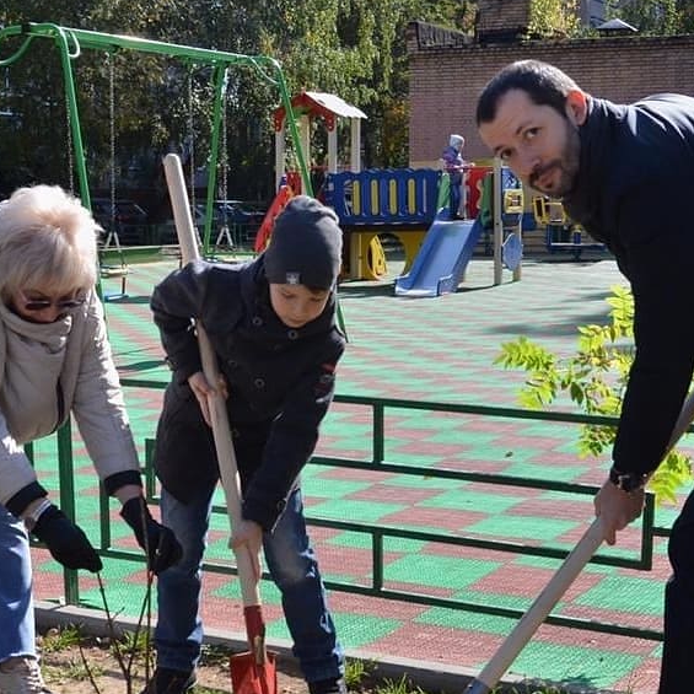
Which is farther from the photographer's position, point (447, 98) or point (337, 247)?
point (447, 98)

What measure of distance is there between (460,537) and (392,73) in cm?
3388

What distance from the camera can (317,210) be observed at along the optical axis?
300cm

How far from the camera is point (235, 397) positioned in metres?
3.27

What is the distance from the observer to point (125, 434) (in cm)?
337

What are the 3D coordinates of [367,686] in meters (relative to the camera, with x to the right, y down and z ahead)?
(0.06, 0.98, 3.66)

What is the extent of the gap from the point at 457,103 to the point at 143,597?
26.4 meters

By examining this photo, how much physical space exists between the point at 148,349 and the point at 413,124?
19737mm

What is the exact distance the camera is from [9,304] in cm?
310

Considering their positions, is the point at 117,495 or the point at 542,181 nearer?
the point at 542,181

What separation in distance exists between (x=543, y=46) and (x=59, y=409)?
27.3 metres

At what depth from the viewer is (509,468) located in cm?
672

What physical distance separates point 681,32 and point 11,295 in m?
39.2

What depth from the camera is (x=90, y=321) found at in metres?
3.30

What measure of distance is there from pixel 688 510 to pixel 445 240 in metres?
15.9

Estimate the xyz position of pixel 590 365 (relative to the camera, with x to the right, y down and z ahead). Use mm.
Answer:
(745, 57, 3931)

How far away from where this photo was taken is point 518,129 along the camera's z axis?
250 cm

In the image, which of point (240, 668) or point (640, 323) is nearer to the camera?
point (640, 323)

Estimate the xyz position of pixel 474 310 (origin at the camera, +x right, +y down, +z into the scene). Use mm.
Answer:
(1553, -446, 15618)

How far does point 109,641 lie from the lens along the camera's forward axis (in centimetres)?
403

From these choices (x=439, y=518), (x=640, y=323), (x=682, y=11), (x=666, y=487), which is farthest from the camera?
(x=682, y=11)

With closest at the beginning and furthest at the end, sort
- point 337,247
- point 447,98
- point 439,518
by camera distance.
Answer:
1. point 337,247
2. point 439,518
3. point 447,98

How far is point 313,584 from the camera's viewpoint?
345cm
